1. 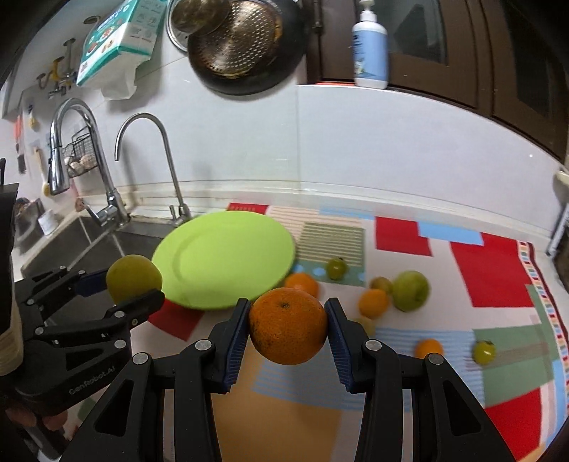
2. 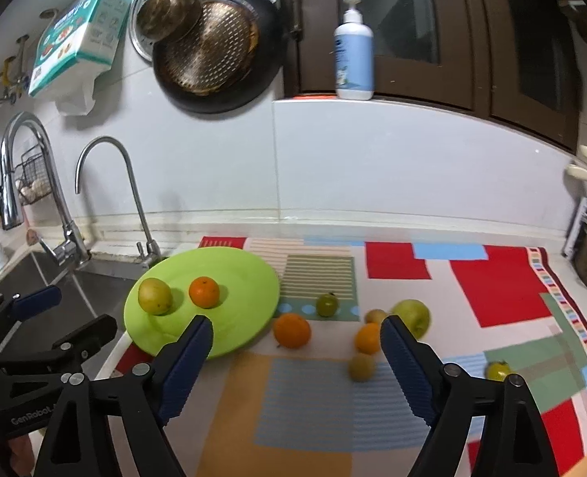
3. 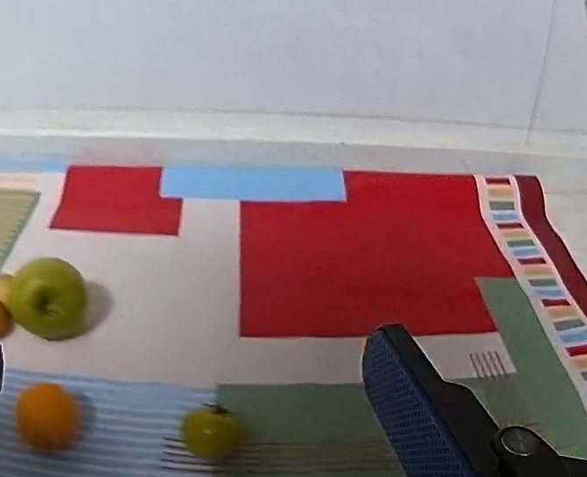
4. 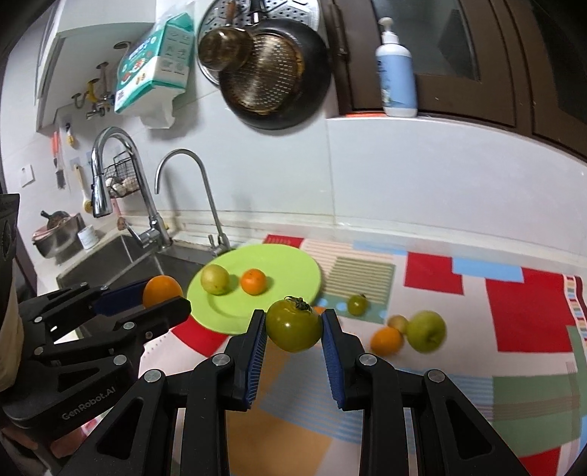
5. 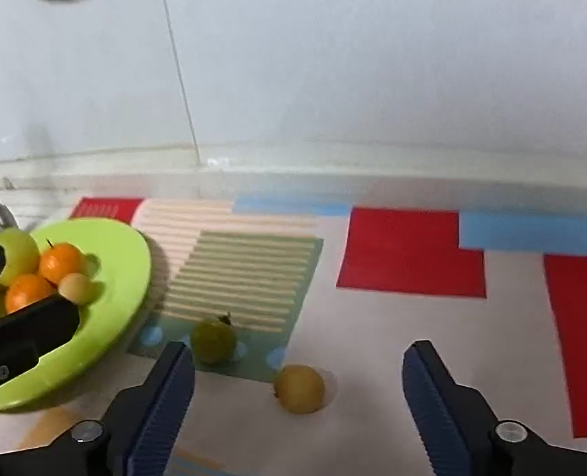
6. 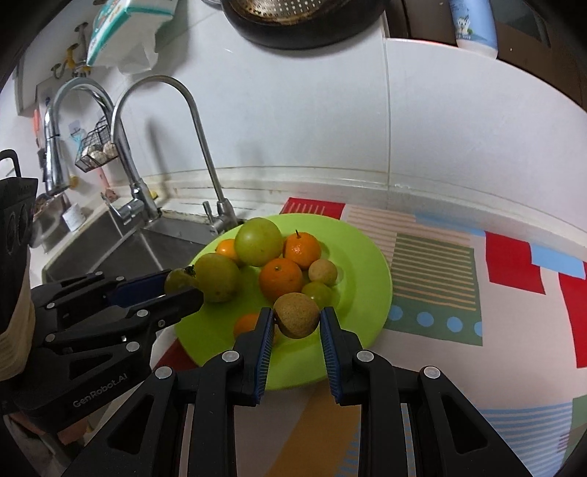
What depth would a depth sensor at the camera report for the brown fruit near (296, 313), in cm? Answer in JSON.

{"answer_cm": 11.2}

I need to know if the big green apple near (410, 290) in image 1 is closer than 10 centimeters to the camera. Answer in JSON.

{"answer": false}

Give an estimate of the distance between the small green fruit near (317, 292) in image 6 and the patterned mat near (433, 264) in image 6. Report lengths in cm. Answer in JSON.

{"answer_cm": 13.9}

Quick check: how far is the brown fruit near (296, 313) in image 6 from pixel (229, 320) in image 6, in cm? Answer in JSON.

{"answer_cm": 10.9}

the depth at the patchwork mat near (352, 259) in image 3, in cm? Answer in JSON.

{"answer_cm": 39.9}

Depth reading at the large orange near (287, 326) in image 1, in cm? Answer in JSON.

{"answer_cm": 9.2}

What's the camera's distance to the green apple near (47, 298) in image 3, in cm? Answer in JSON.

{"answer_cm": 28.3}

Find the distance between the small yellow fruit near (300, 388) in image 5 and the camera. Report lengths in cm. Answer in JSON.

{"answer_cm": 20.2}

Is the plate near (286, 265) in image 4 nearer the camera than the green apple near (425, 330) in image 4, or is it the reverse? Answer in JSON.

{"answer": "green apple"}

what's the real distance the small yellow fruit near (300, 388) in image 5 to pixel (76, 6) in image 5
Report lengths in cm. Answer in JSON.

{"answer_cm": 37.5}

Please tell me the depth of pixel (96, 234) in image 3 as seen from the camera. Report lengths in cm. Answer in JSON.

{"answer_cm": 39.6}

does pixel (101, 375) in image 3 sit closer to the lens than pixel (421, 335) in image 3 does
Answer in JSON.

{"answer": true}

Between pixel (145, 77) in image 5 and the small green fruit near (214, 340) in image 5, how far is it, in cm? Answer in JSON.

{"answer_cm": 24.9}

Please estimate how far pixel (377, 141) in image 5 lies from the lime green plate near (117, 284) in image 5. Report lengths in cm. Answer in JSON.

{"answer_cm": 23.1}

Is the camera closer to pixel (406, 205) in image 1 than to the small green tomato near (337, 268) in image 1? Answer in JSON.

{"answer": false}

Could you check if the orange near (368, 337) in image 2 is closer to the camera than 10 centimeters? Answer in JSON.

{"answer": false}

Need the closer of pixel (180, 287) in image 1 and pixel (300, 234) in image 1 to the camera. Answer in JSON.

{"answer": "pixel (180, 287) in image 1"}

